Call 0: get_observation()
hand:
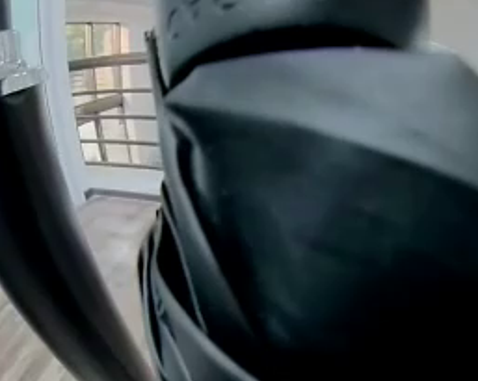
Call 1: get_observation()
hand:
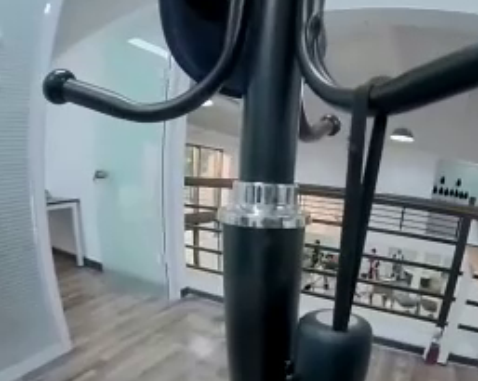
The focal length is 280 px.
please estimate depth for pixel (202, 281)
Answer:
97.4 inches
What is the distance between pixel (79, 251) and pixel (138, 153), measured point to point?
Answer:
61.1 inches
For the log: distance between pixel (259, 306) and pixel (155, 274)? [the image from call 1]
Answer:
95.6 inches
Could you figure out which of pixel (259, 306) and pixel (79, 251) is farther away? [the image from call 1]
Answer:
pixel (79, 251)
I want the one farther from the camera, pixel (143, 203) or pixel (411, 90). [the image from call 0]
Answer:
pixel (143, 203)
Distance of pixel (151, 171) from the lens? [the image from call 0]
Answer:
92.1 inches
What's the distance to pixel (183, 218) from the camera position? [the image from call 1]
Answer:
93.7 inches
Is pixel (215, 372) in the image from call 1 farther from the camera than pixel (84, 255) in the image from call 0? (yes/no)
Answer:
yes
